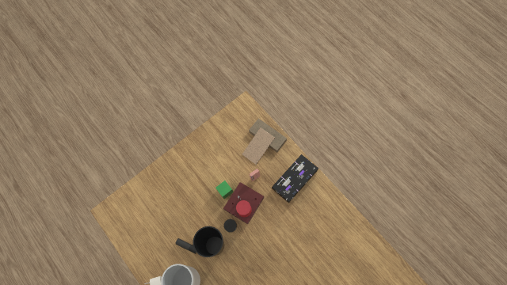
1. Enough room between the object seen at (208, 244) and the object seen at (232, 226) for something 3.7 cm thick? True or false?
False
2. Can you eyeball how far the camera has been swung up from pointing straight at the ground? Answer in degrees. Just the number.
20
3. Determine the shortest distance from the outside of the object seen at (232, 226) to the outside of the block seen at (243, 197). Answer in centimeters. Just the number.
1.1
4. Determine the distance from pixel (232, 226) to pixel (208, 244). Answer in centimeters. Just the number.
8.3
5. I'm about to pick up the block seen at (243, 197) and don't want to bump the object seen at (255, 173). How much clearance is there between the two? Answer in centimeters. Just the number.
2.3
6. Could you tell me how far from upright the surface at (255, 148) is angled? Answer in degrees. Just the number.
71
